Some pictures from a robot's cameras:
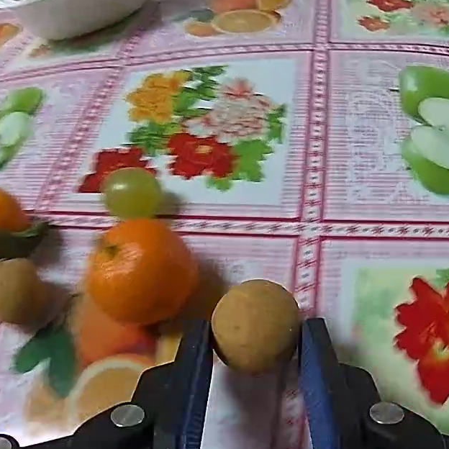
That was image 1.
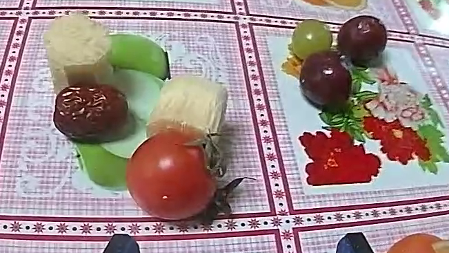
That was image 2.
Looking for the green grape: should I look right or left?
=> Right
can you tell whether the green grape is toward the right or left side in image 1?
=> Left
